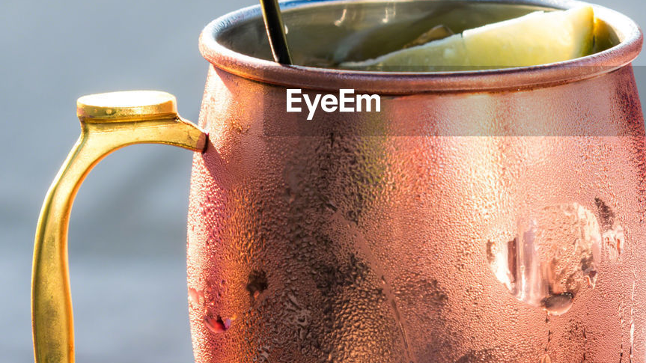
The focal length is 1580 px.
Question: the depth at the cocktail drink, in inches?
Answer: 11.2

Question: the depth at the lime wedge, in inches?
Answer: 13.0

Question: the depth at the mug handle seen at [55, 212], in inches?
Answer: 11.9

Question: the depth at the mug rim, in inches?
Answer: 11.1

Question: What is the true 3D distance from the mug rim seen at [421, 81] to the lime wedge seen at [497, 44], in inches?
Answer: 2.0

